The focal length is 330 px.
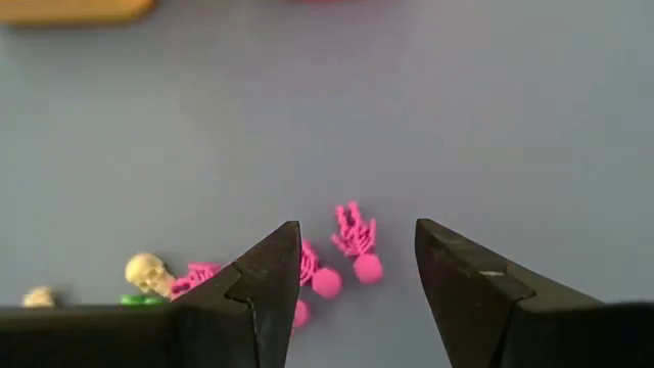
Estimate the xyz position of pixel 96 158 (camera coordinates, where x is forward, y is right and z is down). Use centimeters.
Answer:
(19.0, -13.2, -1.4)

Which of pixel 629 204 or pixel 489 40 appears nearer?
pixel 629 204

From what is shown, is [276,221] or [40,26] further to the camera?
[40,26]

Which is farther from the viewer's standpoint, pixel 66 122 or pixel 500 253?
pixel 66 122

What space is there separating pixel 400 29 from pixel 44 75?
0.230 metres

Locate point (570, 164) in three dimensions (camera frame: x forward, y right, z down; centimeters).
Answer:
(14.0, 10.5, -0.8)

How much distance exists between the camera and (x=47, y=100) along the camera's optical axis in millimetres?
210

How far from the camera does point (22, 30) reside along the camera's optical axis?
233mm

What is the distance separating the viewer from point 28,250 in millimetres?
182

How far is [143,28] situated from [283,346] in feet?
0.716

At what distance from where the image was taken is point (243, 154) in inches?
6.77

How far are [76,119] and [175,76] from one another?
2.71 inches

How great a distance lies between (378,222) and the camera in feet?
0.491

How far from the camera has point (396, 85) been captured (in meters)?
0.166

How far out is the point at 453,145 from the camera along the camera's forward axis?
0.152 meters

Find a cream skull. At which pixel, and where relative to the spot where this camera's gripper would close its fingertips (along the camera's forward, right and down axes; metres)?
(150, 271), offset (0.044, -0.091, 0.023)

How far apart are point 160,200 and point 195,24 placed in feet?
0.367

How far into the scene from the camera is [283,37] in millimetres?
188
